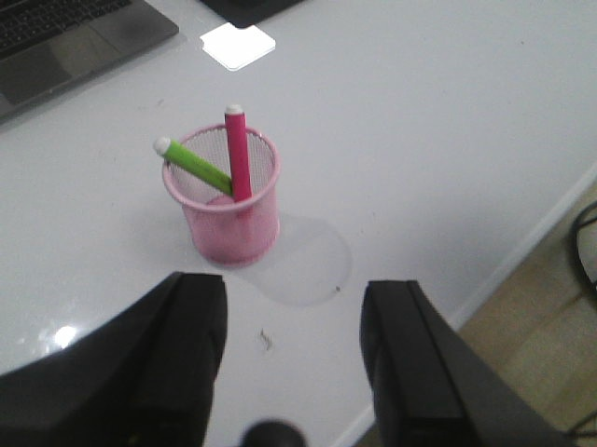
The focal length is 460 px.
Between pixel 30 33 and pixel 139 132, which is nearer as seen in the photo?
pixel 139 132

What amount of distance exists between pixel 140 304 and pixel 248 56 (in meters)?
0.52

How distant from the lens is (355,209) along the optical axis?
1.453 ft

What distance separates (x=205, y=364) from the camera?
0.296 ft

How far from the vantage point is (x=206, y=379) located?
0.294 ft

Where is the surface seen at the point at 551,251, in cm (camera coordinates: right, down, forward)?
(70.3, 13.7, 128.6)

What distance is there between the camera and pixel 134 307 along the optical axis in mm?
95

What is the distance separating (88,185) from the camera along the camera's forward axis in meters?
0.46

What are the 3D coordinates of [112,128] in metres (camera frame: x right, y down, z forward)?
(-0.203, -0.080, 0.500)

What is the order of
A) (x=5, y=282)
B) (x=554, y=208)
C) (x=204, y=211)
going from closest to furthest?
(x=204, y=211) → (x=5, y=282) → (x=554, y=208)

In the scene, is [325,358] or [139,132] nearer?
[325,358]

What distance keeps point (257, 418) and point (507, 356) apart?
97.5cm

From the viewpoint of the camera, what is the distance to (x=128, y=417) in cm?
7.6

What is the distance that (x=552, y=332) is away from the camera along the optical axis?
115.6 cm

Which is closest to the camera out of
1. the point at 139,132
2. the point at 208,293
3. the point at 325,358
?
the point at 208,293

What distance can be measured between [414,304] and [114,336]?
0.06m

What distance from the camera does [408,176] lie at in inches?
18.31

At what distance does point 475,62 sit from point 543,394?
2.870 feet

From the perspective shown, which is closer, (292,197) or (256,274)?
(256,274)

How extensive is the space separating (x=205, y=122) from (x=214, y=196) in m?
0.12

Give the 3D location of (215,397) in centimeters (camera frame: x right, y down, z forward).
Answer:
(-6.3, 14.6, 34.6)

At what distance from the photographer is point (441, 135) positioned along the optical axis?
19.58 inches

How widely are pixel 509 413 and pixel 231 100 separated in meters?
0.49
